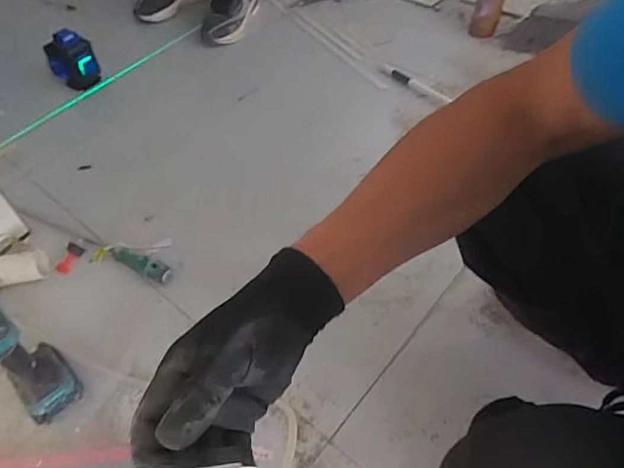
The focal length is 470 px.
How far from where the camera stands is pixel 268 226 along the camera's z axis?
2.899 feet

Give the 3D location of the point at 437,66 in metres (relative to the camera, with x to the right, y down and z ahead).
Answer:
(0.287, -0.388, 1.116)

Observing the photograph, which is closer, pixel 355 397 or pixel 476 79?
pixel 355 397

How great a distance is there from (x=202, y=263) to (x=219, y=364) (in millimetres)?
535

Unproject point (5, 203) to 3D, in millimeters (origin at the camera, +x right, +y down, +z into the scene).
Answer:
(-496, -49, 715)

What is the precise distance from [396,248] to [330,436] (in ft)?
1.249

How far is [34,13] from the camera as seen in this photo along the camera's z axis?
1.128 metres

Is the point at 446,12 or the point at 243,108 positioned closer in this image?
the point at 243,108

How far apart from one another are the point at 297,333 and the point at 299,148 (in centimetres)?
71.4

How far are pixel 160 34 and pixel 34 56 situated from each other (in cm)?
34.5

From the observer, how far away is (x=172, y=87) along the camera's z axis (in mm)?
998

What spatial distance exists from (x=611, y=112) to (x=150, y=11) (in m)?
1.071

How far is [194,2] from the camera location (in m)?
1.074

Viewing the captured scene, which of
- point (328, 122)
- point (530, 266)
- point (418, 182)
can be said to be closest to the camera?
point (418, 182)

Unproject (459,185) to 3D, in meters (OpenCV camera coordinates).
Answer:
(0.103, -0.034, 0.340)

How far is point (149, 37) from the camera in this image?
45.57 inches

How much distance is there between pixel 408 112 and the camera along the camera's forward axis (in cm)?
101.7

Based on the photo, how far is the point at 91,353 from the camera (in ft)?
2.167

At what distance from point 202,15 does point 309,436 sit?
3.105 ft

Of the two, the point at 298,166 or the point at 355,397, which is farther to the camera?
the point at 298,166

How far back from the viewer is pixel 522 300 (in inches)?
20.19

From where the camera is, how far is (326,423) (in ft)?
2.086

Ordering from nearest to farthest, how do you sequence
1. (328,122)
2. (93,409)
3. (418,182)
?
(418,182), (93,409), (328,122)
